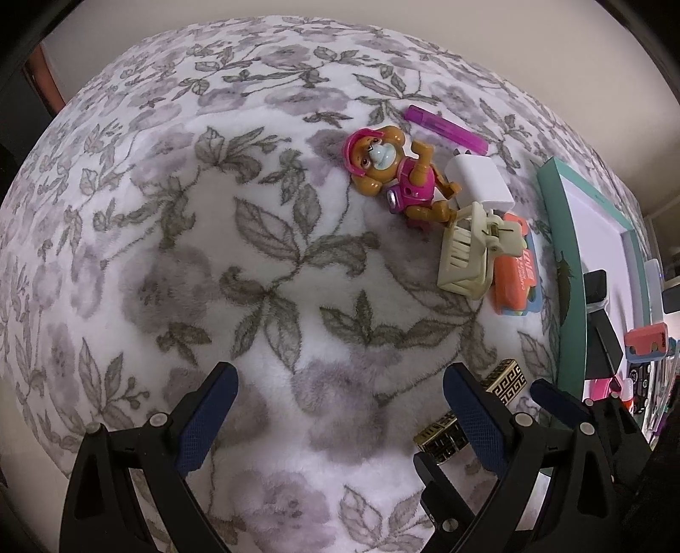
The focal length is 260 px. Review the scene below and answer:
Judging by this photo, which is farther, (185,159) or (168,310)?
(185,159)

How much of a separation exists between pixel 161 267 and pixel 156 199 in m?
0.06

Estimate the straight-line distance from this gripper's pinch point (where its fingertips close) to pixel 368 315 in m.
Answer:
0.03

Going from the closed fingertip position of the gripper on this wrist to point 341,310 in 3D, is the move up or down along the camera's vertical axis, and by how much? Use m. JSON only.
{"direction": "up", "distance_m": 0.025}

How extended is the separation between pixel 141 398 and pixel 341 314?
13.5 centimetres

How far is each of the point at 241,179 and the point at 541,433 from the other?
20.5 cm

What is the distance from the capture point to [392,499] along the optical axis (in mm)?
118

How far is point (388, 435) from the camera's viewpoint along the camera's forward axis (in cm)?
12.9

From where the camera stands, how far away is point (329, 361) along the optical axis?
13.6 cm

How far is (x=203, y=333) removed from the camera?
0.13 m

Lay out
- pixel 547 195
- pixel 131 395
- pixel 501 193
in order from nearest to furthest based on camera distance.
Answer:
1. pixel 131 395
2. pixel 501 193
3. pixel 547 195

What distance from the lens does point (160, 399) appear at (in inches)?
4.66

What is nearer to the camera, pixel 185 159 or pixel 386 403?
pixel 386 403

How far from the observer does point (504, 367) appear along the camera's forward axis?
0.443ft

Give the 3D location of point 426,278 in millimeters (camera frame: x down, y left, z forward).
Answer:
(-9, -53, 153)

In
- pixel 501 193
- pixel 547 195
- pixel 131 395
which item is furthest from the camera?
pixel 547 195

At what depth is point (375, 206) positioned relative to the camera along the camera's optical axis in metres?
0.16

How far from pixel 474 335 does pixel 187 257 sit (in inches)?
7.24

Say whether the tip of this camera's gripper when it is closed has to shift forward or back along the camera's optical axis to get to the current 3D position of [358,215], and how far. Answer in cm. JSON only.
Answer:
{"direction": "forward", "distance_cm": 2.7}

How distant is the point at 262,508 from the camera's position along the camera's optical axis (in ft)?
0.36

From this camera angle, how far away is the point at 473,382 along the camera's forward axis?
90 millimetres

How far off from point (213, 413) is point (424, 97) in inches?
11.96

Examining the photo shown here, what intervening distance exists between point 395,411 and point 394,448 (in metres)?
0.02

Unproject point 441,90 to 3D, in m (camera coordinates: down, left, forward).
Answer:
(-0.224, -0.114, 0.209)

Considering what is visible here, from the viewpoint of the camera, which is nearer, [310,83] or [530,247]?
[530,247]

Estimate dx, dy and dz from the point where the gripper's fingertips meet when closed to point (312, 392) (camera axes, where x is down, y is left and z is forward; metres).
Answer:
(0.018, 0.014, 0.000)

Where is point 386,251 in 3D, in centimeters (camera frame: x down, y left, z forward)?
(-2.5, -2.9, 15.4)
